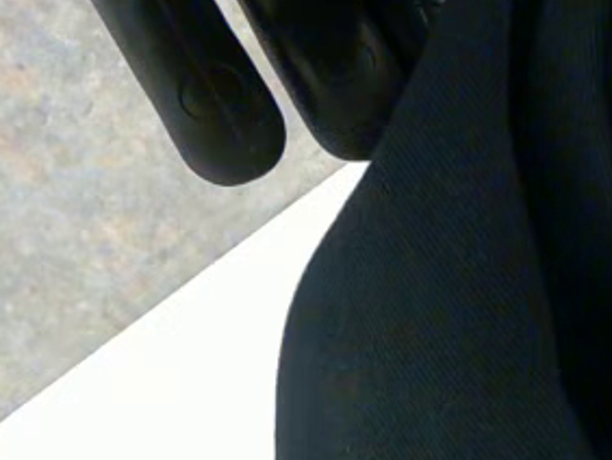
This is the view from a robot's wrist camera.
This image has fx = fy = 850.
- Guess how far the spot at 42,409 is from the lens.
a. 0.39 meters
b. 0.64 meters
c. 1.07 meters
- b
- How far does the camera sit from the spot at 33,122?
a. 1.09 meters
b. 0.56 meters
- b
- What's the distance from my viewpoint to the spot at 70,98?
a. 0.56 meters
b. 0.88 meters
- a
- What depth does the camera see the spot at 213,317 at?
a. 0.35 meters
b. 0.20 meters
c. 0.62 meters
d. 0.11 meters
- c
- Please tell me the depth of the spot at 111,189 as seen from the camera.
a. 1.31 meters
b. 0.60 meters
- b
